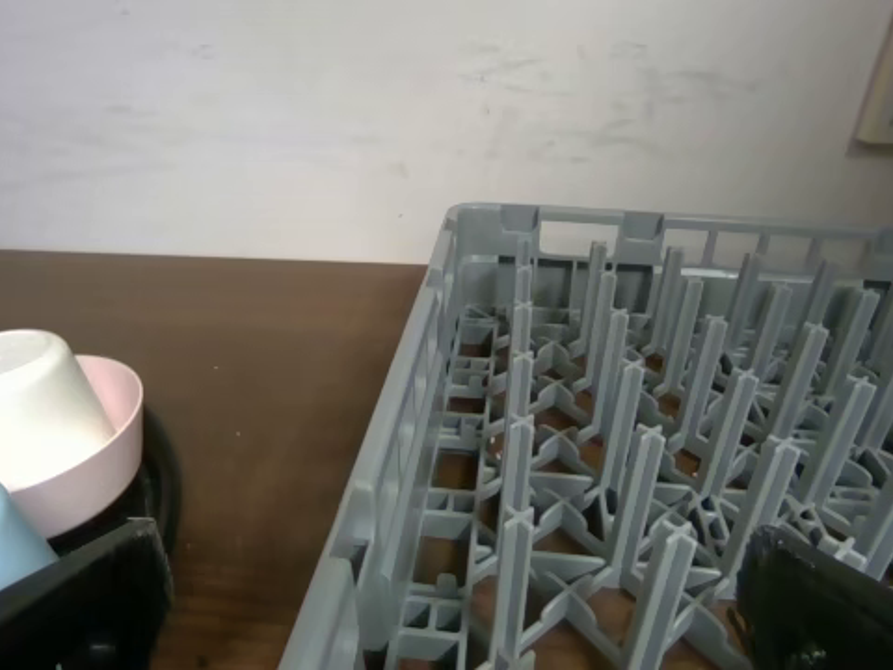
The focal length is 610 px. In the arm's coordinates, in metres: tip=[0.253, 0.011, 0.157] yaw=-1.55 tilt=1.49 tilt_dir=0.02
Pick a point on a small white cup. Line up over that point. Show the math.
Small white cup: at (25, 425)
Where the gripper would land: below the image
Gap right in the image ≈ -0.211 m
Gap up in the image ≈ 0.168 m
Image right, in the arm's axes = (cos(yaw), sin(yaw)) = (cos(-1.55), sin(-1.55)) = (0.021, -1.000)
Image up, in the arm's axes = (-sin(yaw), cos(yaw)) = (1.000, 0.021)
Move = gap right × image right + gap up × image up = -0.211 × (0.021, -1.000) + 0.168 × (1.000, 0.021) = (0.164, 0.215) m
Goal = tip + move = (0.253, 0.011) + (0.164, 0.215) = (0.417, 0.226) m
Length of the move = √(0.164² + 0.215²) = 0.270 m
Lined up already (within 0.02 m)? 0.270 ≥ 0.02, so no
